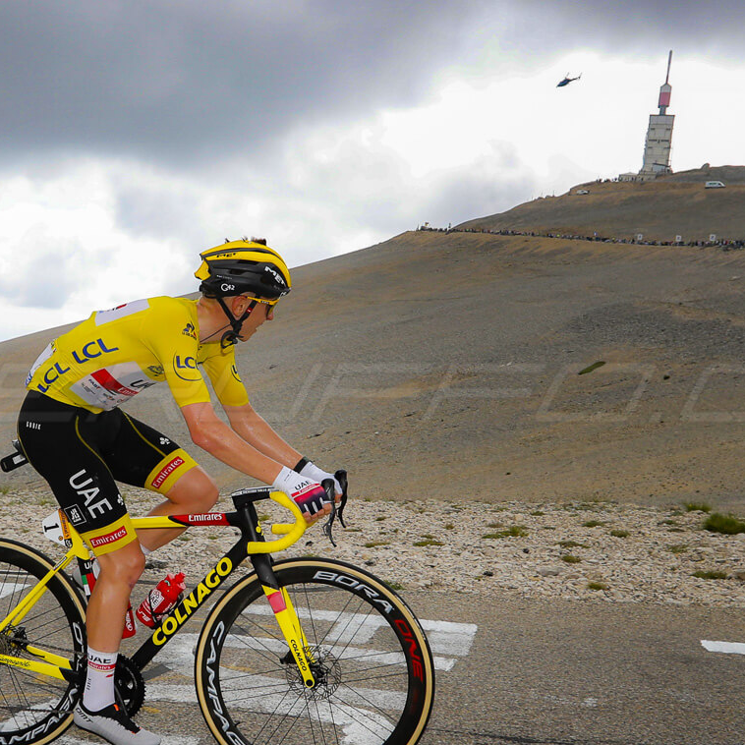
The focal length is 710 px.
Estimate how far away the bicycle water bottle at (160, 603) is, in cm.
304.7
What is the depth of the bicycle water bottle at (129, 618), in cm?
311.3
